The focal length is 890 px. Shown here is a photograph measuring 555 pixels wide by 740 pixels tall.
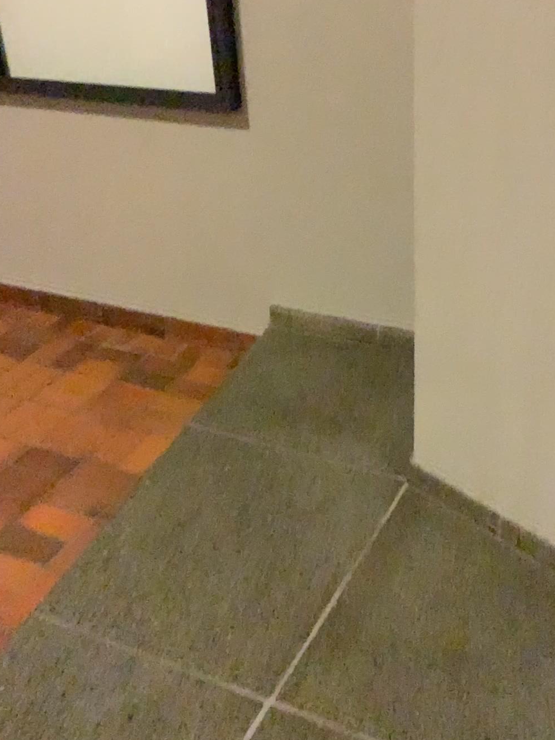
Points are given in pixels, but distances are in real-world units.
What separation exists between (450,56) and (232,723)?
131 centimetres

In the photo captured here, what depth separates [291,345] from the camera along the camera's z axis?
287 cm

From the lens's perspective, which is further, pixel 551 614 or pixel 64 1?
pixel 64 1

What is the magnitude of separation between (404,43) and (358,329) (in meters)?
0.91

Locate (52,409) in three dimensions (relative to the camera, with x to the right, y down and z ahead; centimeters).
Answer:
(-74, 13, 297)

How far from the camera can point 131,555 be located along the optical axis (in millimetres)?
2091

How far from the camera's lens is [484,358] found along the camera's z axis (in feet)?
6.25

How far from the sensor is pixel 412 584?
6.38 feet

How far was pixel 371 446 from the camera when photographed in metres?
2.40

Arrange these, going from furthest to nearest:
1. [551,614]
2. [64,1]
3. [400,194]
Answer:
1. [64,1]
2. [400,194]
3. [551,614]

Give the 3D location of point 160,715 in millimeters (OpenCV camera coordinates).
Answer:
(-218, 648, 1699)

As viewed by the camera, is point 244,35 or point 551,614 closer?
point 551,614

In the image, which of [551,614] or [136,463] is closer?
[551,614]

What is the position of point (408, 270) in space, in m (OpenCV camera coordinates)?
(0.41, -0.31, 2.75)

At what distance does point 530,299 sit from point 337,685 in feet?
2.74

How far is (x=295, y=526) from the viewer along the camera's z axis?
7.02ft

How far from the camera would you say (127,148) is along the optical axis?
3.04m

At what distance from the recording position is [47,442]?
9.20 feet

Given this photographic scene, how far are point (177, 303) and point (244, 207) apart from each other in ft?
1.68

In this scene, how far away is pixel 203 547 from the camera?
2.10m

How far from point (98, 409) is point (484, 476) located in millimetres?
1401

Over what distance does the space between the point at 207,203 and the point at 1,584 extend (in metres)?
1.38

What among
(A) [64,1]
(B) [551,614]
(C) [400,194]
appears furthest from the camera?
(A) [64,1]
